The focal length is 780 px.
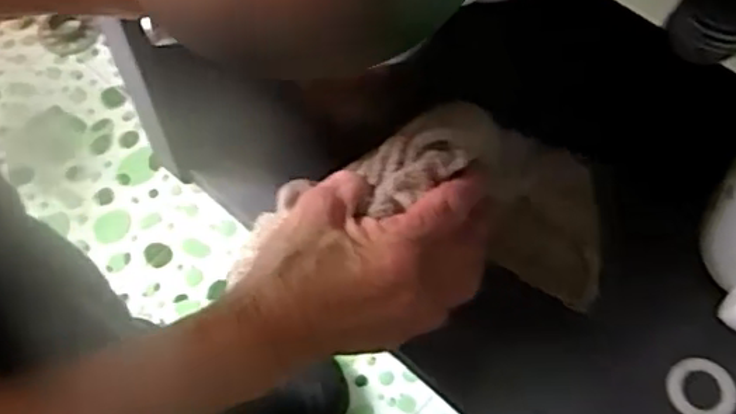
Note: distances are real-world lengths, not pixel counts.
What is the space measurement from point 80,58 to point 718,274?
744 mm

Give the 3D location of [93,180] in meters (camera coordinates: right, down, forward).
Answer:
(-0.296, -0.029, 0.829)

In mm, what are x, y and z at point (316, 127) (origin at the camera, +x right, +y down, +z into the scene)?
(-37, -57, 558)

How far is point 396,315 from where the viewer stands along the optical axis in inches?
15.43

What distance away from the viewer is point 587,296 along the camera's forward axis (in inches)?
17.35

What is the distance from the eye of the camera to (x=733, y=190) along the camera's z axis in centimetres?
41.0

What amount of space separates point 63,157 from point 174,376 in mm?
591

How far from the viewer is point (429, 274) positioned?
1.279 ft

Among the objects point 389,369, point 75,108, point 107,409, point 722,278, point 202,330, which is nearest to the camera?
point 107,409

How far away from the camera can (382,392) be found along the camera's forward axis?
2.389 feet

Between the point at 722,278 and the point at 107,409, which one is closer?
the point at 107,409

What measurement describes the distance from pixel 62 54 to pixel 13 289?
0.634 m

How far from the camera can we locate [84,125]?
873 millimetres

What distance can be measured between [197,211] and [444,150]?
0.460 m

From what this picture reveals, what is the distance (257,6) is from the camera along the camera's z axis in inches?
12.93

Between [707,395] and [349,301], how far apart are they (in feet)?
0.660

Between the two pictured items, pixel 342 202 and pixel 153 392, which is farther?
pixel 342 202

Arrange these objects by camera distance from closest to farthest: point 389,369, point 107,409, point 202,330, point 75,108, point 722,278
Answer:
1. point 107,409
2. point 202,330
3. point 722,278
4. point 389,369
5. point 75,108

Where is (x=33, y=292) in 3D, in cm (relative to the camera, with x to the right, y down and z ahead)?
(-16.0, 4.1, 36.2)

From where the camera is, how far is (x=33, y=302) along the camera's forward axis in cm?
36.1

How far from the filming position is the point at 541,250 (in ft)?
1.485

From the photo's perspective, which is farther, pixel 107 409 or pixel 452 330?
pixel 452 330

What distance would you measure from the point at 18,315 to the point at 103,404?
0.079 m
